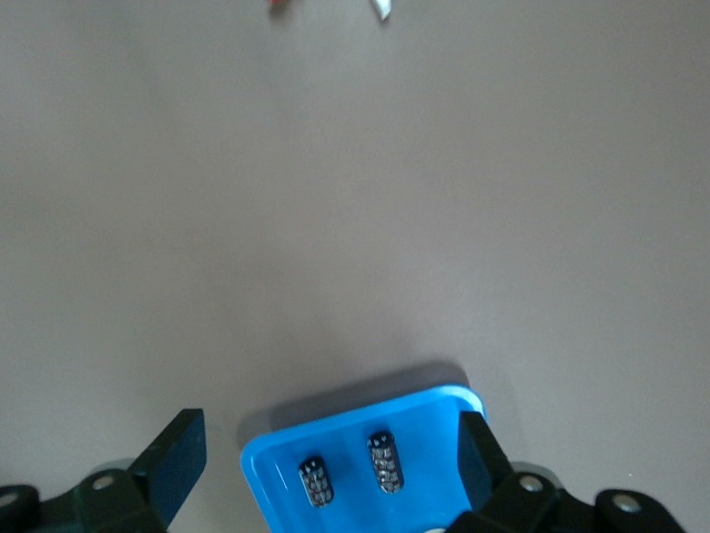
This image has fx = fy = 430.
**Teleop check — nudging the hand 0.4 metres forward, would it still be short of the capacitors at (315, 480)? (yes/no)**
No.

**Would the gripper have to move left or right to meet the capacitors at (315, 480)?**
Left.

